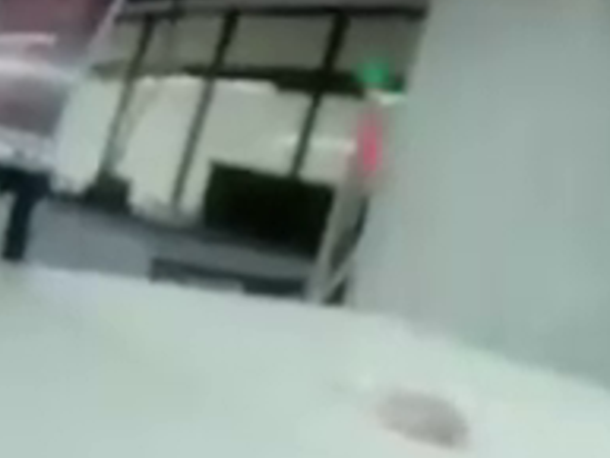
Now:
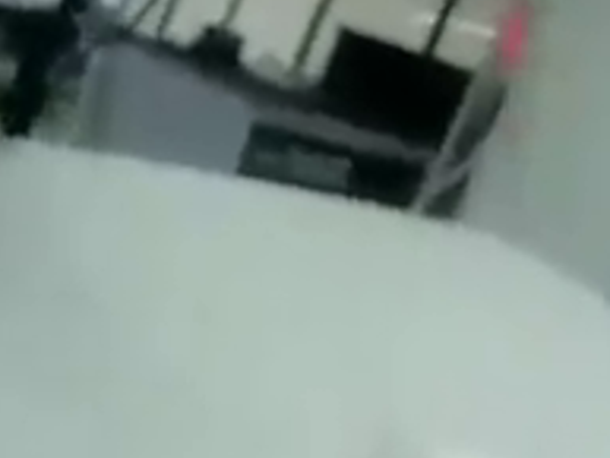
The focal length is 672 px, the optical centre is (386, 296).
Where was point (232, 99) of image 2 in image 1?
[128, 238]
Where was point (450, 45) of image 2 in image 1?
[313, 164]
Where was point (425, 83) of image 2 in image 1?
[293, 204]
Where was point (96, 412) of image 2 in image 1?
[172, 375]
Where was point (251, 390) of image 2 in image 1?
[241, 371]
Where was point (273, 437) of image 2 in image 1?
[260, 386]
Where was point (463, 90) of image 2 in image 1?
[329, 204]
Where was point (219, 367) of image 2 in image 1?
[220, 364]
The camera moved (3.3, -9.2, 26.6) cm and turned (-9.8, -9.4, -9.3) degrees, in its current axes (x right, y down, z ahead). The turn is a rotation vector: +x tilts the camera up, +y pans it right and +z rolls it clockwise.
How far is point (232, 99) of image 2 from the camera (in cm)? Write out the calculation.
In image 1: (128, 238)
Lens distortion: too large to triangulate
Estimated depth ≈ 208.6 cm
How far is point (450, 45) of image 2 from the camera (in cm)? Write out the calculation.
In image 1: (313, 164)
Lens distortion: too large to triangulate
Estimated depth ≈ 352.6 cm
